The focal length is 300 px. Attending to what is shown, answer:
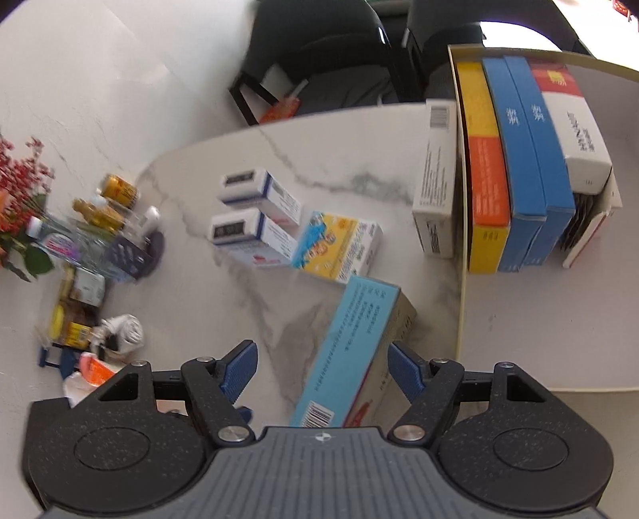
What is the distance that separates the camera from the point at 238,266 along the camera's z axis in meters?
0.370

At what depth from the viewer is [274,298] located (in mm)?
332

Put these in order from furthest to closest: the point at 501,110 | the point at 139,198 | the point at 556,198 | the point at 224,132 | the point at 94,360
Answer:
the point at 224,132 > the point at 139,198 > the point at 94,360 > the point at 501,110 > the point at 556,198

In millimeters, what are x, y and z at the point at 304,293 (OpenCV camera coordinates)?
(-19, 18, 318)

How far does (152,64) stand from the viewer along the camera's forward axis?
0.541m

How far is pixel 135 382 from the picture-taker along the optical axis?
76 mm

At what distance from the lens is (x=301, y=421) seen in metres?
0.199

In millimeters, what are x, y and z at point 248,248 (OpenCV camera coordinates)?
(-74, -29, 292)

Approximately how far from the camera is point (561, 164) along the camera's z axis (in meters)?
0.141

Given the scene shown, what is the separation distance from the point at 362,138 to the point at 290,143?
112 mm

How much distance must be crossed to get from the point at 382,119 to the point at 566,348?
34.0 centimetres

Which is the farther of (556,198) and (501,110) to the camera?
(501,110)

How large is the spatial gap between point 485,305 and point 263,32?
103.1 cm

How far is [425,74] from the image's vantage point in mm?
692

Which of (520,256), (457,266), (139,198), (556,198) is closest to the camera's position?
(556,198)

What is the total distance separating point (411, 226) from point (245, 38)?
101.6cm

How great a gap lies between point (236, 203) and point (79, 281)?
41.5 centimetres

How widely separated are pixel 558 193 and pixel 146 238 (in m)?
0.575

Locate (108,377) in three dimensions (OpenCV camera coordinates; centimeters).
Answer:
(-30.6, 14.4, 33.0)

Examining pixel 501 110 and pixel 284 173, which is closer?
pixel 501 110

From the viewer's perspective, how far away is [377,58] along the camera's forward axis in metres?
0.810

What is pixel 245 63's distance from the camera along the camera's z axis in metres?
0.781

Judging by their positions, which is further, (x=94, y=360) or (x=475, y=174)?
(x=94, y=360)
